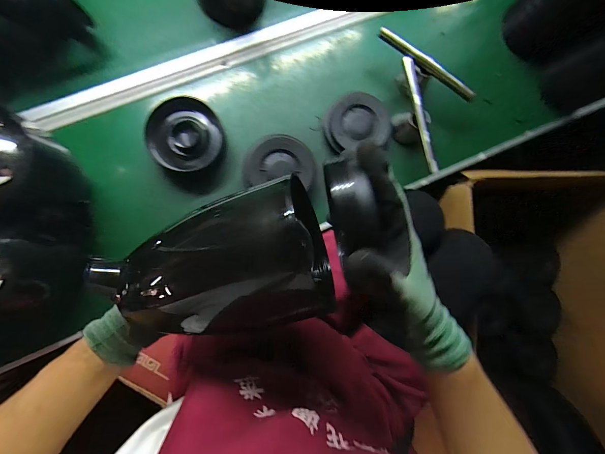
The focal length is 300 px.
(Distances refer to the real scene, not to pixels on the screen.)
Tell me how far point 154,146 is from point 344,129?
1.064 ft

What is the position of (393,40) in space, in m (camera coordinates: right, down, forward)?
(0.156, -0.319, 0.517)

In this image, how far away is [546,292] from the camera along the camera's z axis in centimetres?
76.6

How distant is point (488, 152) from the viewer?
23.59 inches

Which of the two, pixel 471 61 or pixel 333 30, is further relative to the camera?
pixel 471 61

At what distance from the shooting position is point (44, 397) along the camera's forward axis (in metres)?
0.273

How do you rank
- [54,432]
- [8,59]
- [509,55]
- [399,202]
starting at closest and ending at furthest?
[399,202]
[54,432]
[8,59]
[509,55]

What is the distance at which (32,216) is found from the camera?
1.217 feet

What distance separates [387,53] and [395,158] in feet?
0.643

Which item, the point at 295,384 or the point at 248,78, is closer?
the point at 295,384

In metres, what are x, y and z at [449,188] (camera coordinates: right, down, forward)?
(0.297, -0.078, 0.611)

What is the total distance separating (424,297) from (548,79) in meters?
0.599

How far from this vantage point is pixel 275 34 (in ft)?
1.824

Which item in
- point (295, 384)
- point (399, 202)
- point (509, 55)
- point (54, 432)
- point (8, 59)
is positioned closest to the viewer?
point (399, 202)

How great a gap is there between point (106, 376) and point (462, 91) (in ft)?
2.168

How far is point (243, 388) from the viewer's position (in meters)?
0.291

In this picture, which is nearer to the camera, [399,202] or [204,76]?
[399,202]

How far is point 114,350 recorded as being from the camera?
0.296 m

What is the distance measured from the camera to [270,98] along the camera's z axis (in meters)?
0.553

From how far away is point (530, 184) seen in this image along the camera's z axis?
28.48 inches

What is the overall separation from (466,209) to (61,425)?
66.6 cm

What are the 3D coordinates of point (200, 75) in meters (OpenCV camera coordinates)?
(-0.182, -0.270, 0.538)

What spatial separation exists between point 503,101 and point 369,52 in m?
0.299
